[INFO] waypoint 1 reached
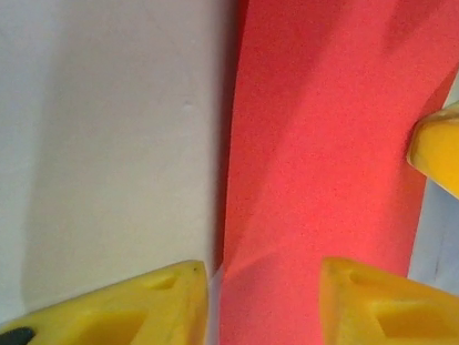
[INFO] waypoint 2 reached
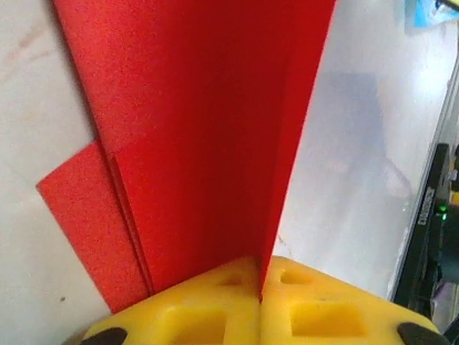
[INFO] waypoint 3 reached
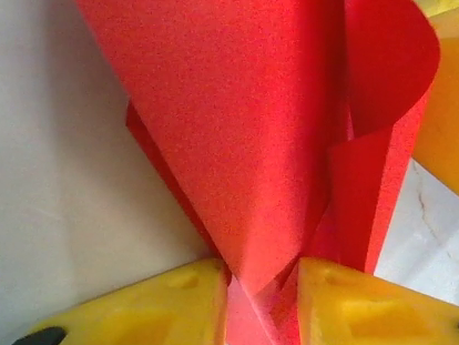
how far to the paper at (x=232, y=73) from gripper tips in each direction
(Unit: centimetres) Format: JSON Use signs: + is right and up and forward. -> {"right_cm": -0.5, "up_cm": 4.7, "forward_cm": 0.0}
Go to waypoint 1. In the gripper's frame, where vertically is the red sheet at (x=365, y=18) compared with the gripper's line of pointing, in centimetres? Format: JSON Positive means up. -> {"up_cm": 4.9}
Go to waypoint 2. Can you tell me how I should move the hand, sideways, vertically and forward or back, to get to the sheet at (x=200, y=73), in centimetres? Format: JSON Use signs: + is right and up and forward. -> {"right_cm": -1.1, "up_cm": 4.5, "forward_cm": 0.4}
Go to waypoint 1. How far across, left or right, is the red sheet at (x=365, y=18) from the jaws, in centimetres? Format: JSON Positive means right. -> {"right_cm": 2.4}
